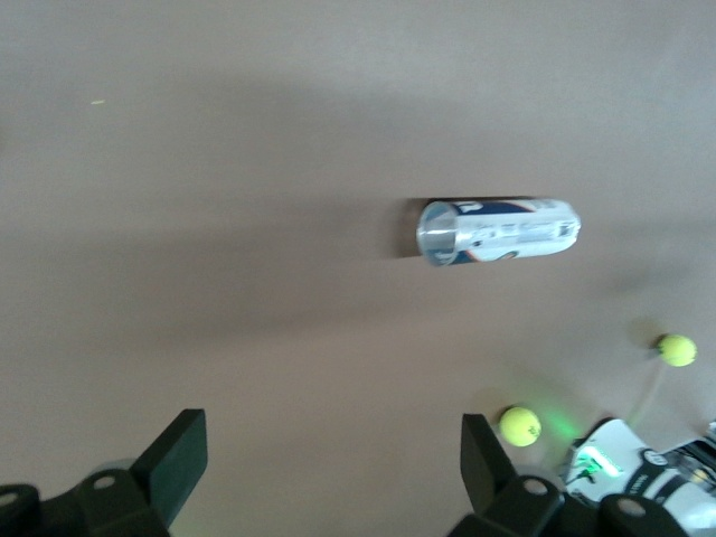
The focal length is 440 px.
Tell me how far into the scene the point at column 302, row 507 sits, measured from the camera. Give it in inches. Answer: Estimated at 25.7in.
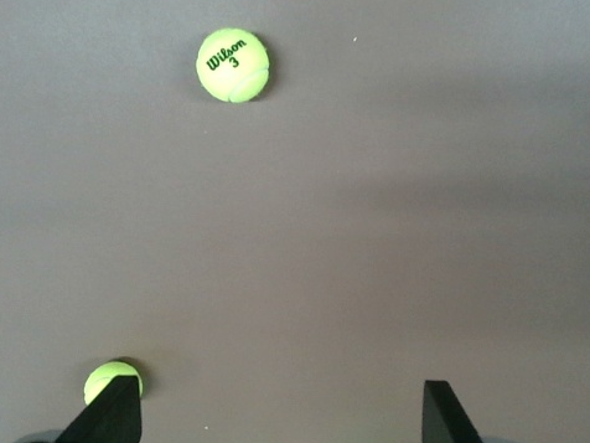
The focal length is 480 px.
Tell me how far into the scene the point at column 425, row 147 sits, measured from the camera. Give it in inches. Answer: Estimated at 20.4in.
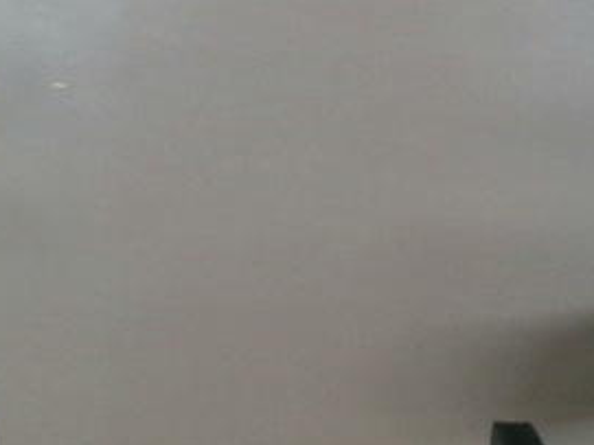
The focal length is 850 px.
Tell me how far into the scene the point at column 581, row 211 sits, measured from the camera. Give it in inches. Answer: Estimated at 21.9in.
